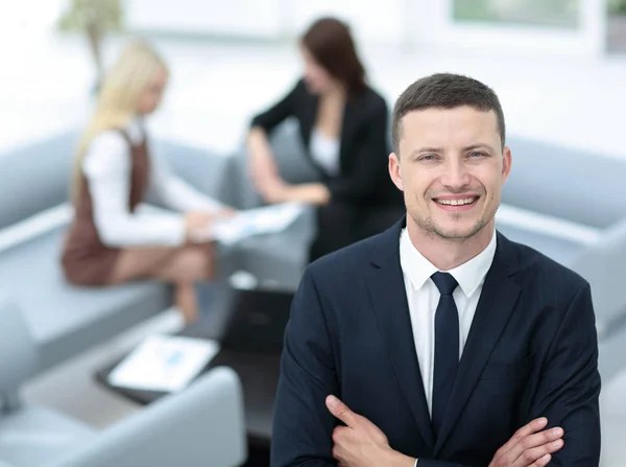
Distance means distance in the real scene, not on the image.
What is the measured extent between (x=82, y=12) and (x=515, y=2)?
377 centimetres

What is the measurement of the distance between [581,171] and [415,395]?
2807mm

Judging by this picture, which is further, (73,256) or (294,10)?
(294,10)

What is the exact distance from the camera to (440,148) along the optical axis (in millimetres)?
1589

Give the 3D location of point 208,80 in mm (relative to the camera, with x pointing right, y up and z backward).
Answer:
(-918, 1333, -8891)

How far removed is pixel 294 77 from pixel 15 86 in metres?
2.62

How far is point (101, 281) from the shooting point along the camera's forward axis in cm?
440

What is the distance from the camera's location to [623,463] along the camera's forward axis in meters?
2.85

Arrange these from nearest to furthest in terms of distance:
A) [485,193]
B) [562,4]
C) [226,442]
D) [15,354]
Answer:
[485,193] < [226,442] < [15,354] < [562,4]

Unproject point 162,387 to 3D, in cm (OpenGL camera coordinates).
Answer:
(-53, -54, -360)

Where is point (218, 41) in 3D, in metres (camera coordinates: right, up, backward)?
(-0.93, 1.88, -9.96)

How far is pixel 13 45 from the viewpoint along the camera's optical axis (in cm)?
1021

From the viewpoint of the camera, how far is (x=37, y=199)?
482 cm

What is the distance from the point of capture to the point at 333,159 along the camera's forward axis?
4582 millimetres

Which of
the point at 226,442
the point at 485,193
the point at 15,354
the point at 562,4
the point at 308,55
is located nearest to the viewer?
the point at 485,193

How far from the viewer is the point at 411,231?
1755mm

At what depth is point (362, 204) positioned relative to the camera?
4.51 metres

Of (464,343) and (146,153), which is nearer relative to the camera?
(464,343)

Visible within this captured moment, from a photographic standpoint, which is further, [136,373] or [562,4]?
[562,4]

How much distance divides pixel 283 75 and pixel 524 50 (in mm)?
2109

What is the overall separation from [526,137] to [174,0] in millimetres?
6096

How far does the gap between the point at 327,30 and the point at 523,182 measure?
1.11 meters

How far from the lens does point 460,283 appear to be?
1750mm
